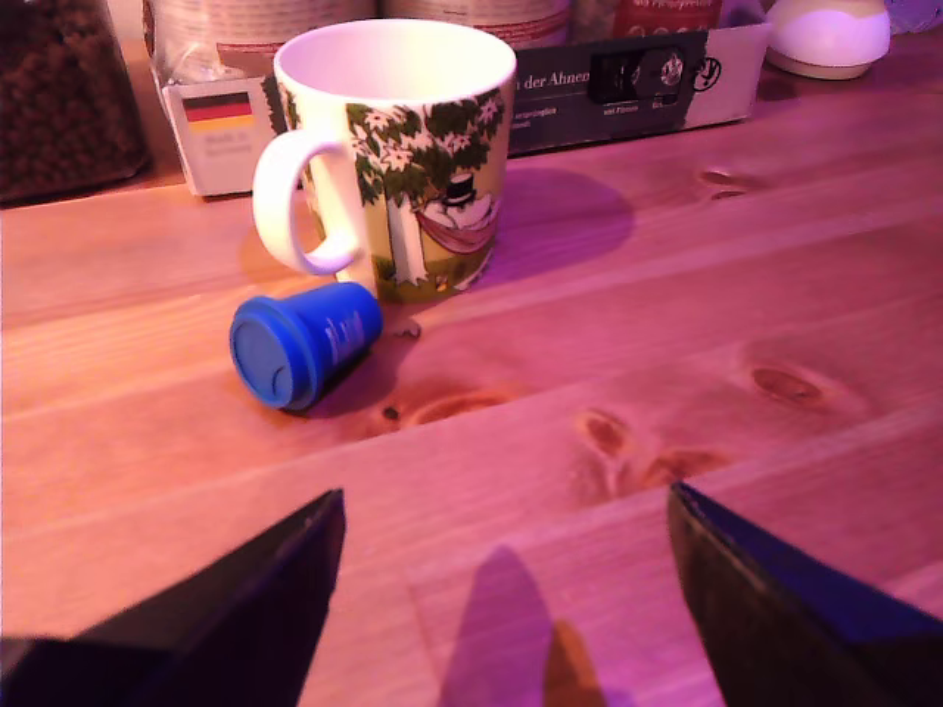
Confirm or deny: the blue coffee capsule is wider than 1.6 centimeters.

yes

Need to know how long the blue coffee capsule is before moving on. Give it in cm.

4.6 centimeters

